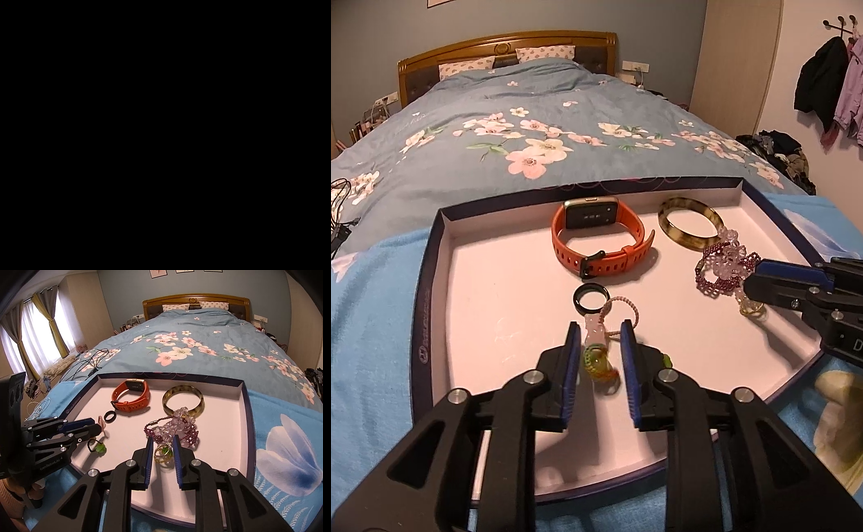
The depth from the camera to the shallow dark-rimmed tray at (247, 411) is 13 cm.
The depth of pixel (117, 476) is 6 cm.
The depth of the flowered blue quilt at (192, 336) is 64 cm.
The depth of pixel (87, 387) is 24 cm.
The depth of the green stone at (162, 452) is 13 cm.
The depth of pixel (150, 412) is 19 cm.
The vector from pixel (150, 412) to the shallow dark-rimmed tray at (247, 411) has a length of 14 cm.
